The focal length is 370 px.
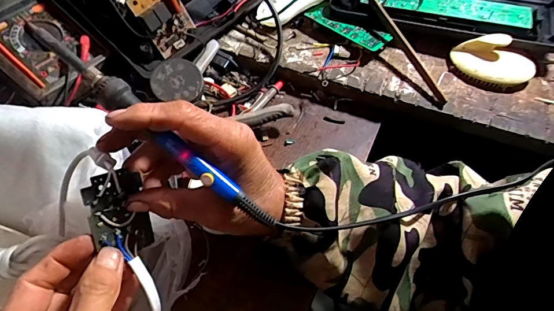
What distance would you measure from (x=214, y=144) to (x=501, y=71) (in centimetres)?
37.2

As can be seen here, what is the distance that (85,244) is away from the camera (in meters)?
0.25

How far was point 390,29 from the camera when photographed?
1.521 feet

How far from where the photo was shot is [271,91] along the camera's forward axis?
1.513ft

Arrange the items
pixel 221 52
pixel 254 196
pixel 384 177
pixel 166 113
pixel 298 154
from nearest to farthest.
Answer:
pixel 166 113 < pixel 254 196 < pixel 384 177 < pixel 298 154 < pixel 221 52

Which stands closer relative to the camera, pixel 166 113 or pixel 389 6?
pixel 166 113

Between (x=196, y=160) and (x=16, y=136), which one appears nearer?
(x=196, y=160)

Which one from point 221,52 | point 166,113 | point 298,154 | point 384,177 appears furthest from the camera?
point 221,52

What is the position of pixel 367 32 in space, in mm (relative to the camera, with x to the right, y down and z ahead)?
(116, -157, 474)

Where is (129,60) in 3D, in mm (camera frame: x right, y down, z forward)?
(-173, -111, 435)

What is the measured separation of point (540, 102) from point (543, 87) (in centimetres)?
3.0

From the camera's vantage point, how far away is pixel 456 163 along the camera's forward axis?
408 millimetres

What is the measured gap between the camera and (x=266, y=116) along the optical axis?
41.4 cm

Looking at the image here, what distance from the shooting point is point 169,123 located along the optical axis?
235mm

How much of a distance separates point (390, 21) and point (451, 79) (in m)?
0.10

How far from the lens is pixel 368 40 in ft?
1.52

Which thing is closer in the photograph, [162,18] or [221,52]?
[162,18]

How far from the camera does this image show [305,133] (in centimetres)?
44.3

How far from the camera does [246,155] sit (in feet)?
0.85

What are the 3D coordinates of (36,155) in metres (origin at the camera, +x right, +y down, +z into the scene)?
(-0.185, 0.000, 0.286)

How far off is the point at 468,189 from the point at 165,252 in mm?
291

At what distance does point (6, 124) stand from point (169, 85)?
16.7cm

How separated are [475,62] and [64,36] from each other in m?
0.49
